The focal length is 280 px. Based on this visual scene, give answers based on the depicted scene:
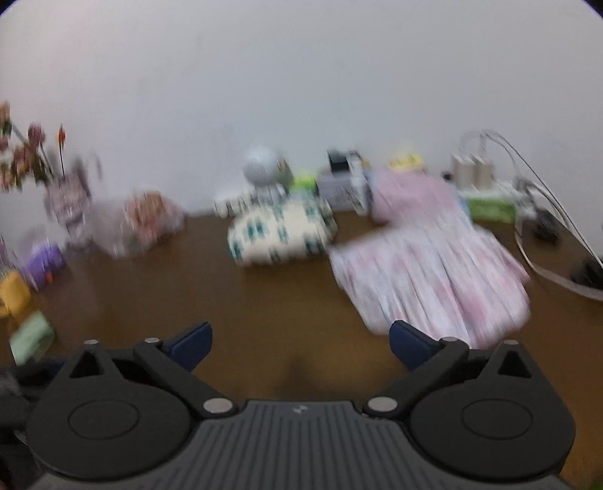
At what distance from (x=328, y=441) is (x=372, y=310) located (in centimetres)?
18.3

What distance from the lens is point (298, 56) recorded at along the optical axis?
1.311 feet

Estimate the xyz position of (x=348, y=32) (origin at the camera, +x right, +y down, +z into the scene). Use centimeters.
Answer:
(7.4, -37.7, 35.9)

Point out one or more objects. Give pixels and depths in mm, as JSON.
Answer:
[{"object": "pink-and-white patterned garment", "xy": [433, 271], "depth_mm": 197}]

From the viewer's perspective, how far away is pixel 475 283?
0.579 feet

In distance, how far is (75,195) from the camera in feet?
2.10

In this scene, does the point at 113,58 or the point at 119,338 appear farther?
the point at 113,58

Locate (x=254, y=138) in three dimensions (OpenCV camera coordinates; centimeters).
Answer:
(-9.6, -22.8, 50.4)

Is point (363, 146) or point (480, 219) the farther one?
point (363, 146)

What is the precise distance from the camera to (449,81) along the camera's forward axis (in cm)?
37.4

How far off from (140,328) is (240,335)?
0.14 meters

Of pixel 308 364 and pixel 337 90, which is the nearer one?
pixel 308 364

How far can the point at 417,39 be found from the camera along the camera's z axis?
13.46 inches

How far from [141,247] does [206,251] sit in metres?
0.19

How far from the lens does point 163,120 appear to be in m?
0.50

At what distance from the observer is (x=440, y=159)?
458mm

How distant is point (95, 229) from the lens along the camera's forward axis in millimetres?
481

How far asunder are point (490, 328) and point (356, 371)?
102 millimetres
